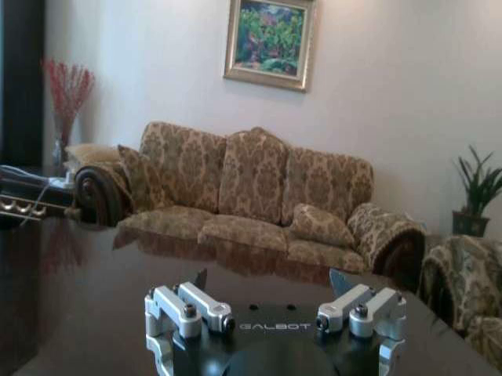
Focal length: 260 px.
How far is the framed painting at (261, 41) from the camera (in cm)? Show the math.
True size ≈ 81.1 cm
Endpoints: (227, 38), (312, 46)
Size in pixels = √((312 − 227)² + (46 − 38)²) = 85 px
Depth = focal length × true size ÷ size in pixels = 260 × 81.1 ÷ 85 = 248.1 cm
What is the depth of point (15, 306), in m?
0.624
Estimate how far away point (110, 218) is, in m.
1.680
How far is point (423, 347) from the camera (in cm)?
74.3
